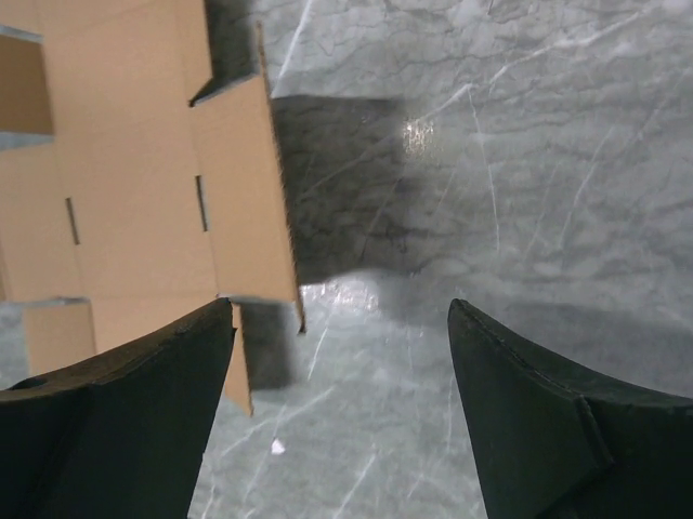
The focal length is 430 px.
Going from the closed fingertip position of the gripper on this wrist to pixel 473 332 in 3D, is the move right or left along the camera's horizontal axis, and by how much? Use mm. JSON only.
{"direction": "right", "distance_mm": 38}

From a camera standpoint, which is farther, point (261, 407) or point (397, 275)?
point (261, 407)

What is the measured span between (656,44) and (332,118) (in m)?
0.127

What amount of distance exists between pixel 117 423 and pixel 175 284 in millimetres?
180

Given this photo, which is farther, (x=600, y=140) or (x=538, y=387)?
(x=600, y=140)

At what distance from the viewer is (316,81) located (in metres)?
0.197

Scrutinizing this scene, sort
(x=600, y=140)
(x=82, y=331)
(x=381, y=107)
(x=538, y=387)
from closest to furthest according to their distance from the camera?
(x=538, y=387) < (x=600, y=140) < (x=381, y=107) < (x=82, y=331)

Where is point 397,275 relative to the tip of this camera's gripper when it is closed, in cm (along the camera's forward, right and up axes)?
(4.8, 2.5, 1.0)

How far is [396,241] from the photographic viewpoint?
195 mm

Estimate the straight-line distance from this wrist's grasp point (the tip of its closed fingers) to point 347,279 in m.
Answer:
0.058

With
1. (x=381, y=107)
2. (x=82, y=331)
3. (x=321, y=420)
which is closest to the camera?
(x=381, y=107)

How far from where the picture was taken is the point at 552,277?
17.3 centimetres

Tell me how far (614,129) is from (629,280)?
2.28 inches

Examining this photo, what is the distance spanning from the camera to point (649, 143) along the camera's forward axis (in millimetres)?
154

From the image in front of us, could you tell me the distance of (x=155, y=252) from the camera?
0.248m

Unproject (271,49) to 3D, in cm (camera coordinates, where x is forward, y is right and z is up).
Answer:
(20.3, -4.0, 10.0)

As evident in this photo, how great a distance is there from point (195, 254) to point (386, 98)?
13.4 centimetres

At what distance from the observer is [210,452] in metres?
0.258

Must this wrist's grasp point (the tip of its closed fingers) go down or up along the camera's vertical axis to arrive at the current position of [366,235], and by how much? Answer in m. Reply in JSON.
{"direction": "up", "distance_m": 0.029}

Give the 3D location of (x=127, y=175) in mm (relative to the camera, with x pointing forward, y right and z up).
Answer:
(249, -134, 48)

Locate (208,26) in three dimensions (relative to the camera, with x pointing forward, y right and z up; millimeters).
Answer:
(215, -74, 117)

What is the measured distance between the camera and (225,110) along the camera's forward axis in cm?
19.9

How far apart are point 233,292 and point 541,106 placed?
0.547 ft

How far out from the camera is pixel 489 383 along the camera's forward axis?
103 millimetres

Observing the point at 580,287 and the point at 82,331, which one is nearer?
the point at 580,287

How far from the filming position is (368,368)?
0.209 m

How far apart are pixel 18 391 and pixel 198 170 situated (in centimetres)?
17.6
